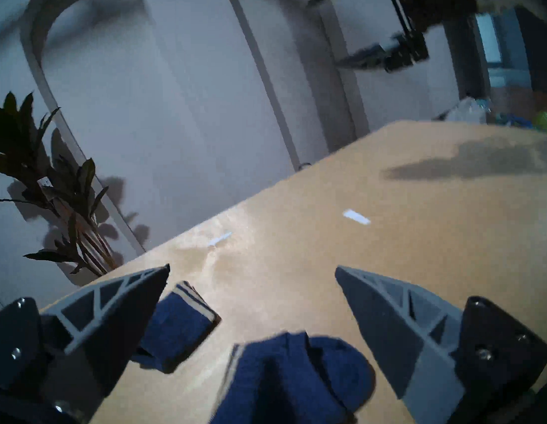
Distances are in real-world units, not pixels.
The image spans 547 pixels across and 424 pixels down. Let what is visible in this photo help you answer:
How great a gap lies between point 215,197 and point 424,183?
65.85 inches

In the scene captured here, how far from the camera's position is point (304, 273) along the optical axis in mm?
272

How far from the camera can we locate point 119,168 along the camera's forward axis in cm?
153.4

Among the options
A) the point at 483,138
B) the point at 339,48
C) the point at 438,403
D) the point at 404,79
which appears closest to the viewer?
the point at 438,403

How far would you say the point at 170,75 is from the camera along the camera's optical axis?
58.69 inches

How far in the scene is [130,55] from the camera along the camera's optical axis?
1.354 metres

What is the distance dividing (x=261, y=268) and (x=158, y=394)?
171mm

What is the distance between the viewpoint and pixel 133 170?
157.7 centimetres

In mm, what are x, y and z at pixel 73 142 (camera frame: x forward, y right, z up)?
(1318, -1271, 443)

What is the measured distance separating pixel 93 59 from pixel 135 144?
0.622 m

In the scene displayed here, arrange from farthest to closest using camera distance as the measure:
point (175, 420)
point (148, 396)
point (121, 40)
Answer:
point (121, 40)
point (148, 396)
point (175, 420)

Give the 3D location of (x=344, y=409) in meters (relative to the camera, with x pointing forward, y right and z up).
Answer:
(0.147, 0.049, -0.131)

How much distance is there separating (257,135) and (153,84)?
78.9cm

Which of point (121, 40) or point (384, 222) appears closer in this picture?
point (384, 222)

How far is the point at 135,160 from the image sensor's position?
5.127 ft

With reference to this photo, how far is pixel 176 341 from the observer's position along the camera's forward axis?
0.223 meters

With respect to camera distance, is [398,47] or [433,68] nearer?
[398,47]

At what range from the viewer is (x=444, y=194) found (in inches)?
11.67

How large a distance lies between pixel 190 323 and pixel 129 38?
1.855 meters

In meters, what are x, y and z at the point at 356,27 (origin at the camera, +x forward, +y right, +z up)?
(1.741, 0.688, 1.469)

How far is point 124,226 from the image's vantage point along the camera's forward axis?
1573 millimetres

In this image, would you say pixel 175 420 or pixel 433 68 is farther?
pixel 433 68

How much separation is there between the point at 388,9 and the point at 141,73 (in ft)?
6.925
